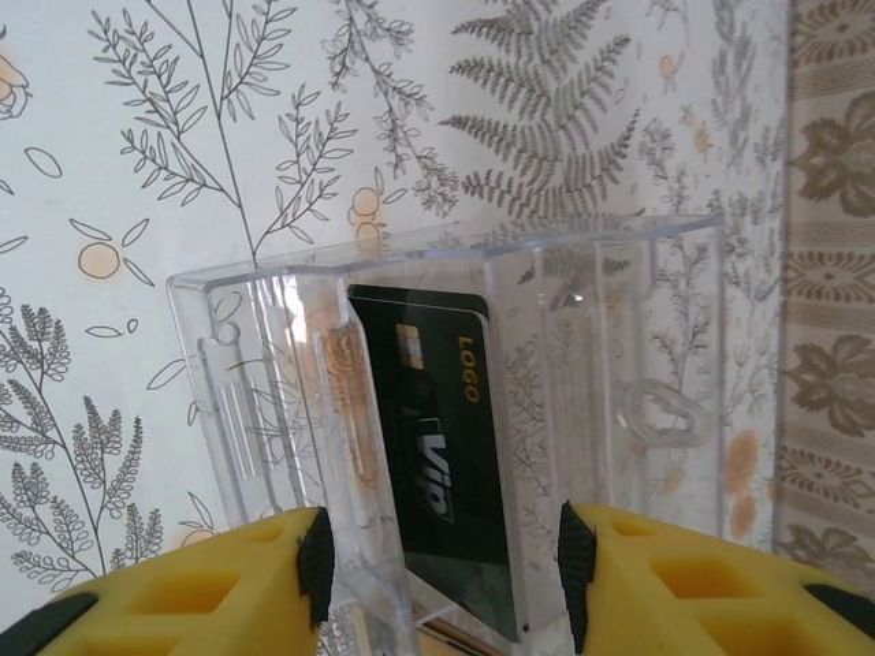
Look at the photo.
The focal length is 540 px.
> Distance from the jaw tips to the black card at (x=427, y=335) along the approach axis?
3.9 cm ahead.
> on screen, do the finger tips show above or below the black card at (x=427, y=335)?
The finger tips appear below the black card at (x=427, y=335) in the camera image.
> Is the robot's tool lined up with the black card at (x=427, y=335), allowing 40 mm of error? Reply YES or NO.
YES
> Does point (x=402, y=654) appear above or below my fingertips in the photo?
Point (x=402, y=654) appears below the fingertips in the photo.
